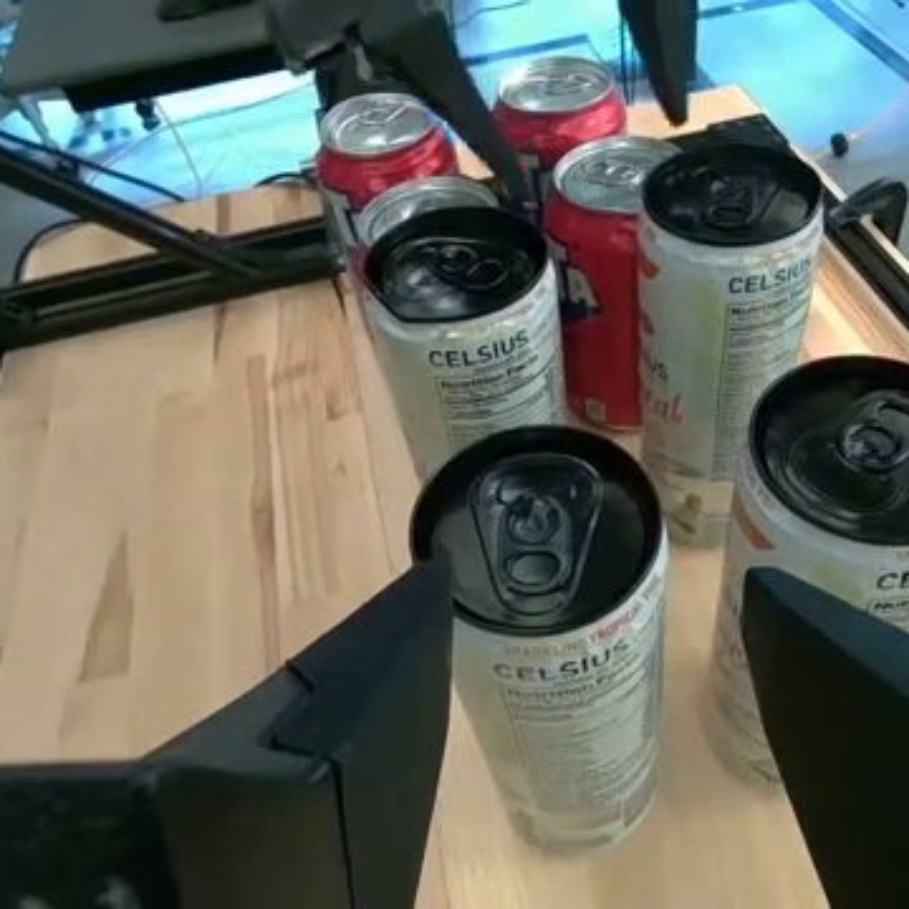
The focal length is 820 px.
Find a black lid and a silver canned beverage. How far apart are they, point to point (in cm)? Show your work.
Black lid: pixel (733, 193), depth ≈ 25.0 cm
Silver canned beverage: pixel (872, 465), depth ≈ 17.8 cm
Offset in the image plane ≈ 8.4 cm
Depth offset = 25.0 − 17.8 = 7.2 cm
Total distance = √(offset in the image plane² + depth offset²) = √(8.4² + 7.2²) = 11.1 cm
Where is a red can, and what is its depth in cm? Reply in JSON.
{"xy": [597, 178], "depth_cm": 32.0}
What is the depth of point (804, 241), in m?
0.239
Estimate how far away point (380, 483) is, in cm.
57.8
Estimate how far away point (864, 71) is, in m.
2.651
